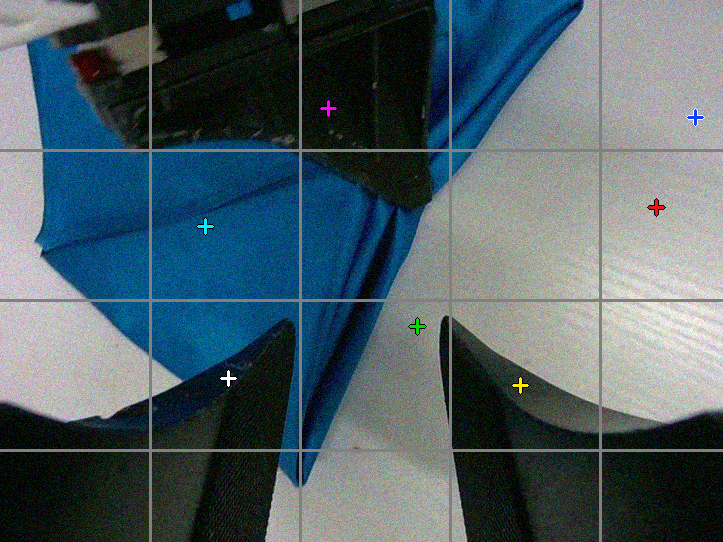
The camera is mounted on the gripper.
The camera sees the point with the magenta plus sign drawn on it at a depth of 140 mm.
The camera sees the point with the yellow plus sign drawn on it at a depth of 92 mm.
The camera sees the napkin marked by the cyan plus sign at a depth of 241 mm.
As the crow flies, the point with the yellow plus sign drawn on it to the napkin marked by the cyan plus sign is 198 mm.
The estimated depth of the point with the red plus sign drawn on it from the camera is 176 mm.
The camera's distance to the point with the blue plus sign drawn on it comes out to 177 mm.
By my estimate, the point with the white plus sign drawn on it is 96 mm from the camera.
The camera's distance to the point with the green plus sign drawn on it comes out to 199 mm.
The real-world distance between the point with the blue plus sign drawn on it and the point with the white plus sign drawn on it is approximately 201 mm.
